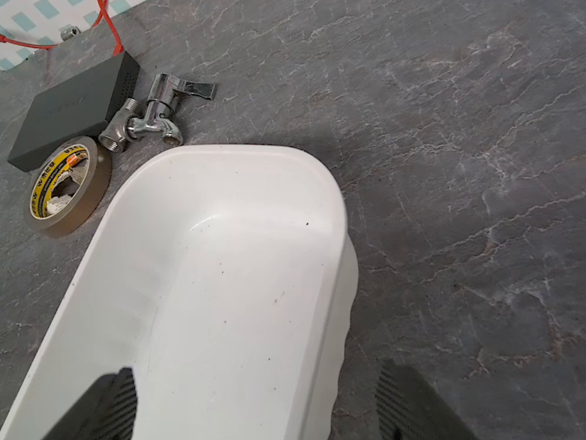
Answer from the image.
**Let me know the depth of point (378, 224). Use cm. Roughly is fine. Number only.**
25

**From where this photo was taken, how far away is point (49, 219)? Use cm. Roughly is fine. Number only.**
36

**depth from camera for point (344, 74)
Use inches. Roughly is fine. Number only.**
12

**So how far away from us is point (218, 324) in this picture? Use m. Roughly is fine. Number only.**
0.26

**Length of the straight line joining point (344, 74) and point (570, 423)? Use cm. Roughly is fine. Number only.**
23

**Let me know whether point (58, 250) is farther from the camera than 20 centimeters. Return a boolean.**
true

